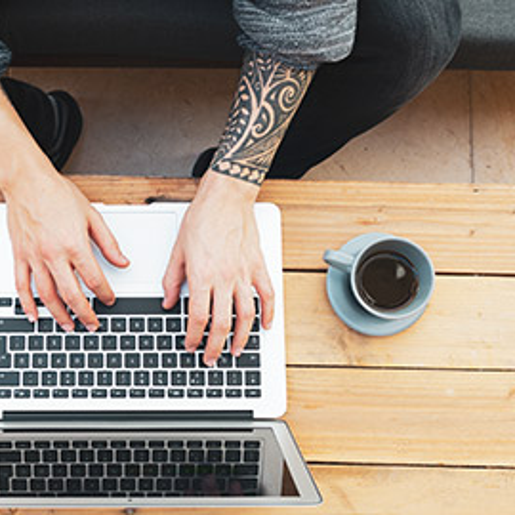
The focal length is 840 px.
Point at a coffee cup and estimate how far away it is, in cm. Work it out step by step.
Pixel: (388, 275)
Edge pixels: (327, 250), (430, 294)
Span in the image = sqrt((430 - 327)^2 + (294 - 250)^2) = 112 px
True span: about 11.5 cm
Distance = focal length * true span / span in the image = 840 * 11.5 / 112 = 86.2 cm
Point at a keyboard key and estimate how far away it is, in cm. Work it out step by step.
Pixel: (130, 306)
Edge pixels: (92, 308), (161, 304)
Span in the image = sqrt((161 - 92)^2 + (308 - 304)^2) = 69 px
True span: about 7.1 cm
Distance = focal length * true span / span in the image = 840 * 7.1 / 69 = 86.4 cm
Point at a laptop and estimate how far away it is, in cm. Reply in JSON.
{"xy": [121, 390], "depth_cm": 86.1}
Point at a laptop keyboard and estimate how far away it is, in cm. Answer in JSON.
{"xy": [117, 355], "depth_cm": 86.6}
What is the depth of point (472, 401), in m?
0.885
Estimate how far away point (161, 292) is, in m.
0.880
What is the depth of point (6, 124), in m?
0.875
